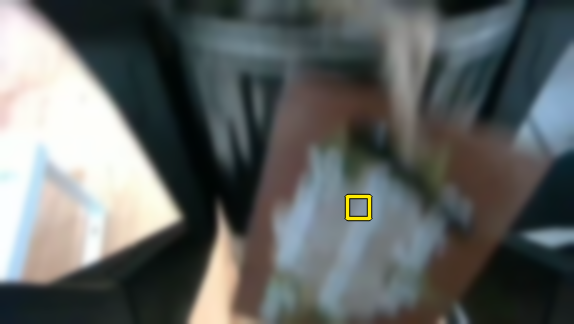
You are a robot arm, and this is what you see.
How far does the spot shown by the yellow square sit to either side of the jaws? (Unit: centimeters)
0.5 centimeters right

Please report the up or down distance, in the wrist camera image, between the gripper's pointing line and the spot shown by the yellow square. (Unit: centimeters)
2.7 centimeters up

